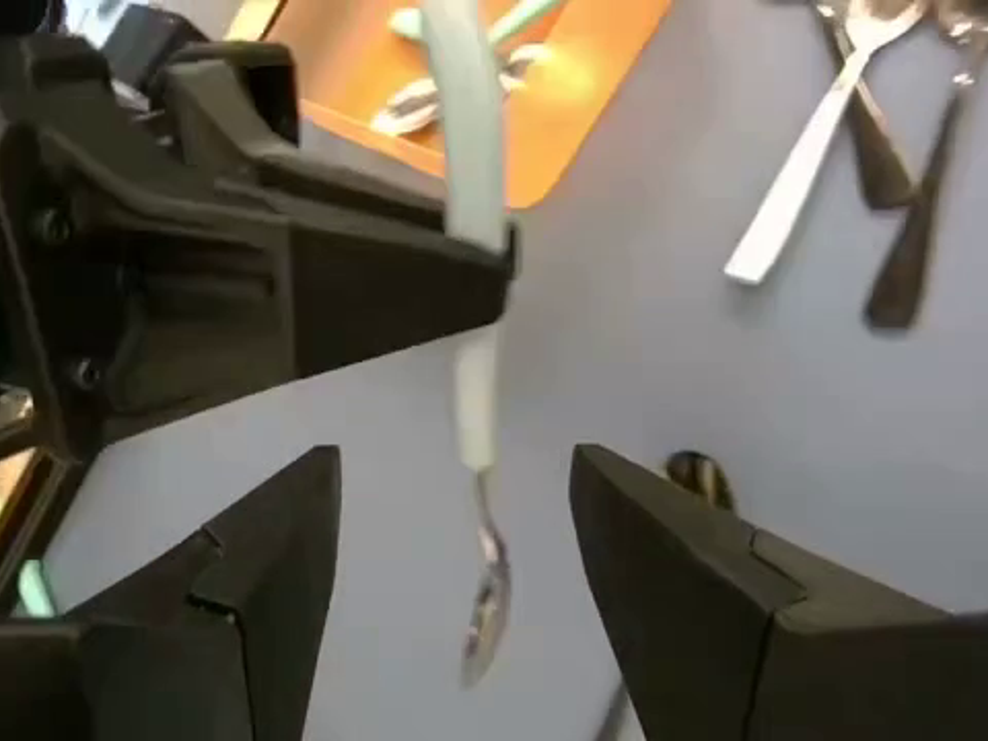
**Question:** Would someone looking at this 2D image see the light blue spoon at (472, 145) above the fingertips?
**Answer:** yes

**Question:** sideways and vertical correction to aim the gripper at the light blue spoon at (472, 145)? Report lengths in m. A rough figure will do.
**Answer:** 0.00 to the left, then 0.05 up

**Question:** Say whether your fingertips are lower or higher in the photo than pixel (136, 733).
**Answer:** higher

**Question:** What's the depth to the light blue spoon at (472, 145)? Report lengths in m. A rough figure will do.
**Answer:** 0.10

